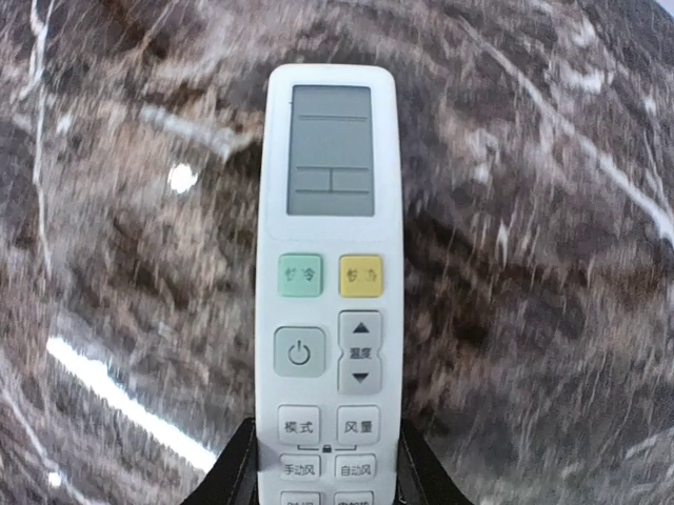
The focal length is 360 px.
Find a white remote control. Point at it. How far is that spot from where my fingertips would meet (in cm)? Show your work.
Where the fingertips would meet: pixel (328, 436), depth ≈ 9.4 cm
White remote control: pixel (329, 284), depth ≈ 8.3 cm
Forward = object depth − fingertip depth = 8.3 − 9.4 = -1.1 cm
Right of the fingertips ≈ 0.0 cm
Down from the fingertips ≈ -4.5 cm
Total distance = √(forward² + right² + down²) = √((-1.1)² + 0.0² + (-4.5)²) = 4.6 cm
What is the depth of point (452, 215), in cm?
10.9
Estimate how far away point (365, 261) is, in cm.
8.4
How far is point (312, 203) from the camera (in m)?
0.086
